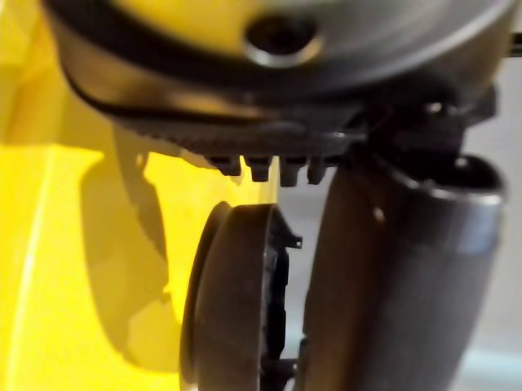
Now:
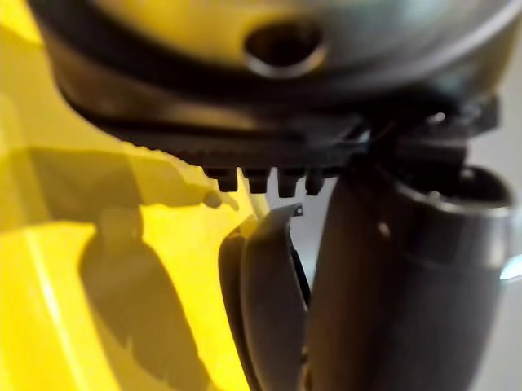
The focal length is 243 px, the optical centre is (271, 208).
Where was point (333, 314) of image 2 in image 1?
on the gripper
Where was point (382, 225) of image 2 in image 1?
on the gripper
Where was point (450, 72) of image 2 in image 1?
moved
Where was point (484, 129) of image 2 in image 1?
on the gripper
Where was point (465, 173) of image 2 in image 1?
on the gripper
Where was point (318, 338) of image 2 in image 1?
on the gripper
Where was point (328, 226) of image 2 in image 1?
on the gripper
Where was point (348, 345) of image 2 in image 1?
on the gripper
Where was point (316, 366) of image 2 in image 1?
on the gripper
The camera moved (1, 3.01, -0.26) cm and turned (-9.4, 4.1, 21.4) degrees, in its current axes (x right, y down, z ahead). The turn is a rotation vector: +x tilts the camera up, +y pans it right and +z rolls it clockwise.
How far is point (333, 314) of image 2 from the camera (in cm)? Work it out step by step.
Same point in image 1: it moves with the camera, so can't triangulate
Depth by eye ~ 6.1 cm
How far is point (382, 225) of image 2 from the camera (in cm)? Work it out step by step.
Same point in image 1: it moves with the camera, so can't triangulate
Depth by eye ~ 4.8 cm
